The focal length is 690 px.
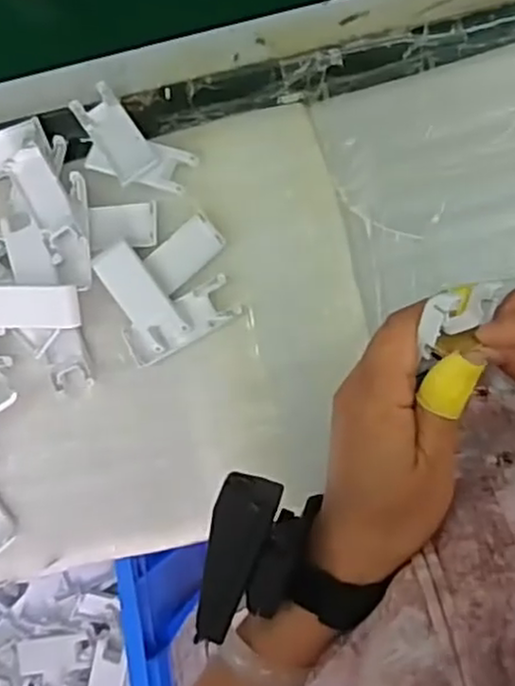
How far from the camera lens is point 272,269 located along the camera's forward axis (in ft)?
1.931

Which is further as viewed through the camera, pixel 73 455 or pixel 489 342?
pixel 73 455

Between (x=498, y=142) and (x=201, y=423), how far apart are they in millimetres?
349

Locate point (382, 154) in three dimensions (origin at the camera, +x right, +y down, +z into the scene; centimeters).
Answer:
(10.8, -16.3, 57.4)

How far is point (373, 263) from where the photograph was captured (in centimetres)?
57.1

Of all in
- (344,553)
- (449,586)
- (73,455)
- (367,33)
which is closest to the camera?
(449,586)

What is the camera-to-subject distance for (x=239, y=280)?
23.33 inches

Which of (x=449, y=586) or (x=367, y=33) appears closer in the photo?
(x=449, y=586)

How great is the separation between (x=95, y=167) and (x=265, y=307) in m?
0.198

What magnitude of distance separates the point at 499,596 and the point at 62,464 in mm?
456

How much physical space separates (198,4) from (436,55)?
328mm

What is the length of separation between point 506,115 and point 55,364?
0.449 m

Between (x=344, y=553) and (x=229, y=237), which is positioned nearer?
(x=344, y=553)

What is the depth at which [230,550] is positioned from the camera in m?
0.323

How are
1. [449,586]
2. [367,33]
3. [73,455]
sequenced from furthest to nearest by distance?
[73,455] → [367,33] → [449,586]

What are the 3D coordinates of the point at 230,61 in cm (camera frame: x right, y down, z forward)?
(-2.4, -25.5, 61.1)

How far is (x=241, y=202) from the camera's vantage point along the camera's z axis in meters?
0.589

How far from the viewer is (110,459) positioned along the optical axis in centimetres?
63.0

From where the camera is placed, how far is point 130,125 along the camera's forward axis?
24.05 inches

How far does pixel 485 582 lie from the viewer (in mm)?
277

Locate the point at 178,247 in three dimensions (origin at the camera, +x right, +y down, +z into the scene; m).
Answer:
(-0.067, -0.084, 0.603)

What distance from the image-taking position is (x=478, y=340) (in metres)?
0.302

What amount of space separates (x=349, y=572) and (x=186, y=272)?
34.5cm
